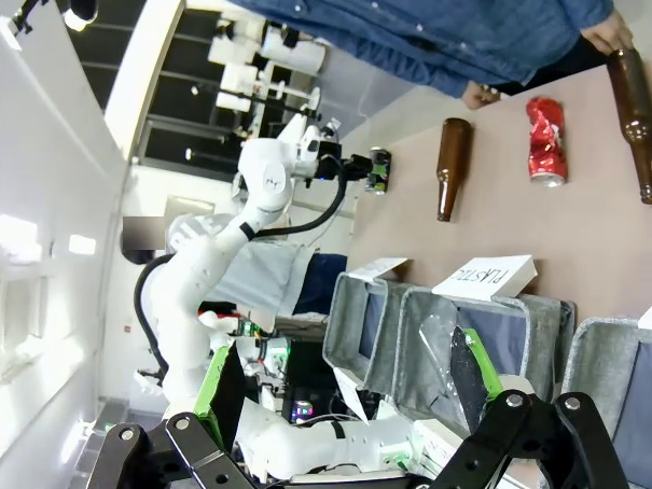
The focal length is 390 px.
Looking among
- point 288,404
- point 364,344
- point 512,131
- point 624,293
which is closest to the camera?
point 624,293

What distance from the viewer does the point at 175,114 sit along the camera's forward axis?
4.095 metres

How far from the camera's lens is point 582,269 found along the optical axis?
0.399 m

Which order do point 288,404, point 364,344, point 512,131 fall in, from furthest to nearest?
point 288,404 > point 364,344 > point 512,131

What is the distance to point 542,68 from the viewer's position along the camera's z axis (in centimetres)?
51.5

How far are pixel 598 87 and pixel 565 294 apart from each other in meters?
0.272

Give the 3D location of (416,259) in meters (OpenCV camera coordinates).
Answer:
(0.177, 0.028, 0.757)

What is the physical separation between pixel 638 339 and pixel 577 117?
295 millimetres

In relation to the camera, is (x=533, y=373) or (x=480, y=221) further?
(x=480, y=221)

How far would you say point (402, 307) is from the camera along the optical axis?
62.2cm

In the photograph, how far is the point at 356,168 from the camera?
88.1cm

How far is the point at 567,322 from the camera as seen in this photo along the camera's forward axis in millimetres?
399

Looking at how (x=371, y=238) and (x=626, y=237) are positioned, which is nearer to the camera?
(x=626, y=237)

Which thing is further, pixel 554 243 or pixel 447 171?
pixel 447 171

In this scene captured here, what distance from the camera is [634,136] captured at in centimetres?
31.6

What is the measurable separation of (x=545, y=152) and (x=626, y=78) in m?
0.150

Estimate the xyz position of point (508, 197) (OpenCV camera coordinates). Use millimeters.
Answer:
(274, -72, 547)

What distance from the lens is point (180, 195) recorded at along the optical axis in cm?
407.4

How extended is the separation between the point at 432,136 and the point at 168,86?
4231 millimetres

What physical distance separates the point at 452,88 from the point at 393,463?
2.586 feet

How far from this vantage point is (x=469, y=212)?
0.631m

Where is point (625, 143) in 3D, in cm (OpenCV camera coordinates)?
(35.1, -12.1, 35.6)

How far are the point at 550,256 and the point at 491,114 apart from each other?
0.276 m
